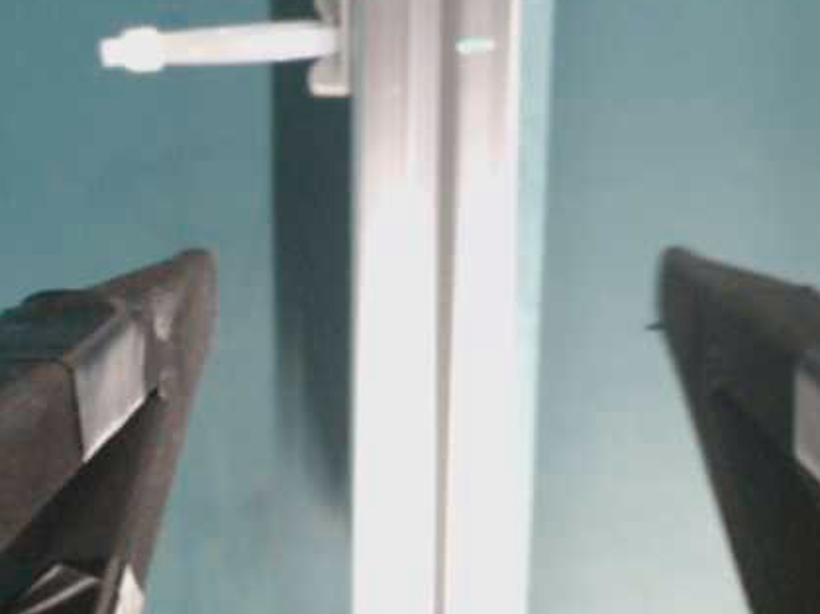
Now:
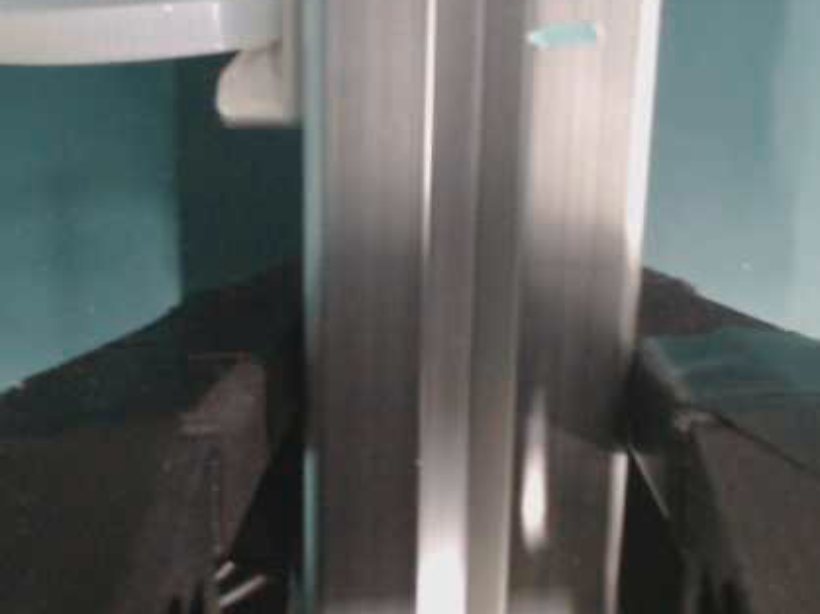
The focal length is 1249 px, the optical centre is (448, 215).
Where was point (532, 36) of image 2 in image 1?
[459, 47]
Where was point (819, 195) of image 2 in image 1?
[648, 152]
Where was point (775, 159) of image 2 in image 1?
[622, 131]
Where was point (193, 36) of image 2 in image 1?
[297, 48]
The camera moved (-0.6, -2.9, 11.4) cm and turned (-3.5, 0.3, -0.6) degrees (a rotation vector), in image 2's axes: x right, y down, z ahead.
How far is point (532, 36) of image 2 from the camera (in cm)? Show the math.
Match in image 1: (459, 47)
Lens distortion: small
Corrected for the turn = (459, 47) rotated by (3.5, -0.3, 0.6) degrees = (455, -31)
Shift in x = 455 - 532 = -77 px
Pixels from centre = 455 - 448 = 7 px
Depth = (focal length · move right - pixels from centre · move ahead) / shift = (1249 · (-0.6) - 7 · 11.4) / (-77) = (-749.4 - 79.8) / (-77) = -829.2 / (-77) = 10.8 cm
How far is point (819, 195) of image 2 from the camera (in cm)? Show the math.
Match in image 1: (648, 152)
Lens distortion: small
Corrected for the turn = (648, 152) rotated by (3.5, -0.3, 0.6) degrees = (643, 77)
Shift in x = 643 - 819 = -176 px
Pixels from centre = 643 - 448 = 195 px
Depth = (focal length · move right - pixels from centre · move ahead) / shift = (1249 · (-0.6) - 195 · 11.4) / (-176) = (-749.4 - 2223) / (-176) = -2972.4 / (-176) = 16.9 cm
